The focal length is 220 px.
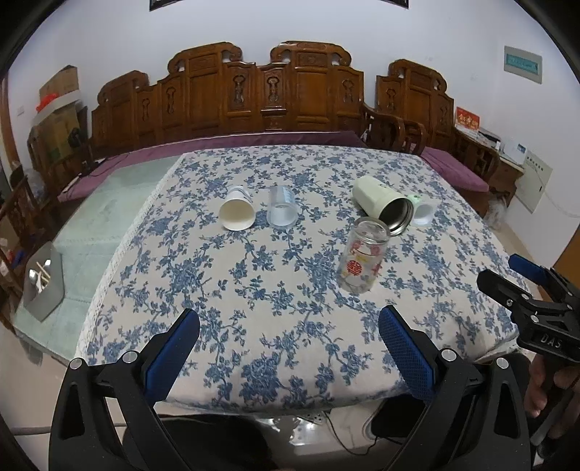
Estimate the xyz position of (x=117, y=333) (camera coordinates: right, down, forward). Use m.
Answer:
(-0.272, 0.138, 0.255)

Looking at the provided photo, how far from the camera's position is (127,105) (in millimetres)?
1076

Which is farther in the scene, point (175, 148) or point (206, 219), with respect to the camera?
point (175, 148)

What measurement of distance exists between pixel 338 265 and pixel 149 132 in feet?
5.352

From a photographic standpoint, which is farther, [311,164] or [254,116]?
[254,116]

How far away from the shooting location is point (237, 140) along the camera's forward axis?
116.4 centimetres

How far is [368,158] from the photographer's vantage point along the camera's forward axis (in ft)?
2.382

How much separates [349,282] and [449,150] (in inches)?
68.53

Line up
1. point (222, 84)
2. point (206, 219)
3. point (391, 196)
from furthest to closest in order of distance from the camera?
point (222, 84) > point (206, 219) > point (391, 196)

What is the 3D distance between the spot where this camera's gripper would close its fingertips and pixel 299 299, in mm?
197

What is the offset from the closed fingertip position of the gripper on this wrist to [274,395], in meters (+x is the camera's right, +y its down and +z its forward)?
(-0.018, 0.143, 0.091)

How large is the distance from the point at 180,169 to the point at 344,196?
0.524 m

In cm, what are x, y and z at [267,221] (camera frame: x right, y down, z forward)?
(-4.5, -5.0, 44.7)

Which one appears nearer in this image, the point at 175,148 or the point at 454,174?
the point at 454,174

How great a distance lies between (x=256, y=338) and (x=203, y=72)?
5.153ft

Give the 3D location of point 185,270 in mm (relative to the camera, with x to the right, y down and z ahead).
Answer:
(-179, 42, 354)

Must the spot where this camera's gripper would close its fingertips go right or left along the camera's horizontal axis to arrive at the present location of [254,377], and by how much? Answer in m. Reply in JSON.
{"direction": "left", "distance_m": 0.043}

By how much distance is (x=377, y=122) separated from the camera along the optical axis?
1.018 metres

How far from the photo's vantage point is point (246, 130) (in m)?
1.293

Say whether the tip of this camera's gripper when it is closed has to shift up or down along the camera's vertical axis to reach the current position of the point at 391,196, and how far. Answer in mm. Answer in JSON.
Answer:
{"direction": "up", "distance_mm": 126}

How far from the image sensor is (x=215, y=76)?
1078 millimetres

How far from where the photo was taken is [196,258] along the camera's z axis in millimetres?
375

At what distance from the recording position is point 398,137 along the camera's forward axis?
2.713ft

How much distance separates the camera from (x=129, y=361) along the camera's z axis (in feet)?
0.201

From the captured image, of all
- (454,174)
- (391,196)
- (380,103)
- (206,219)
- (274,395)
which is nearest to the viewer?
(274,395)

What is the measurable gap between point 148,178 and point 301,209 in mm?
547

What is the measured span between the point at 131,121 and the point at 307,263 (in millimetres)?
1732
